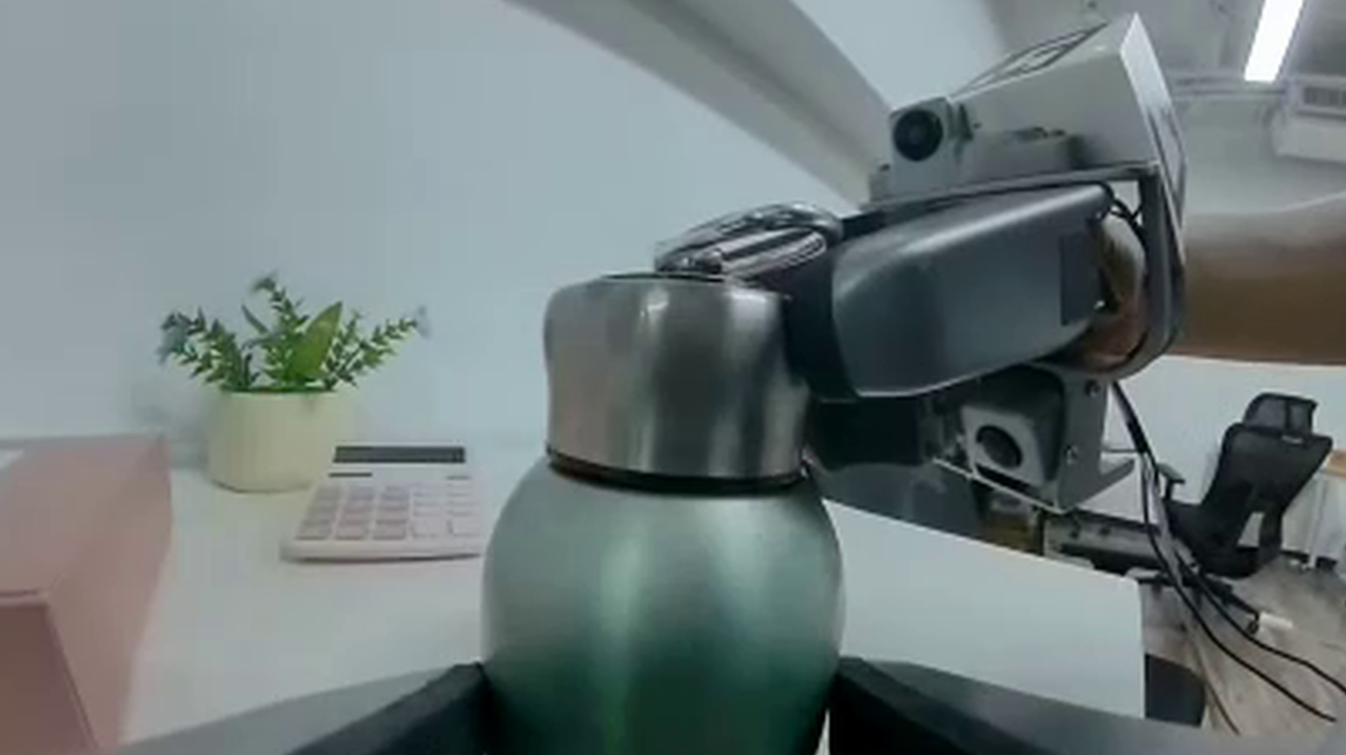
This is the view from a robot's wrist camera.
**Question:** What distance separates the calculator from the camera, in m?
**Answer:** 0.303 m.

**Question:** I'm trying to figure out if the lid at [673, 380] or the small potted plant is closer to the camera. Which?
**Answer:** The lid.

**Question:** Test: the lid at [673, 380] width greater than 0.06 m?
**Answer:** No.

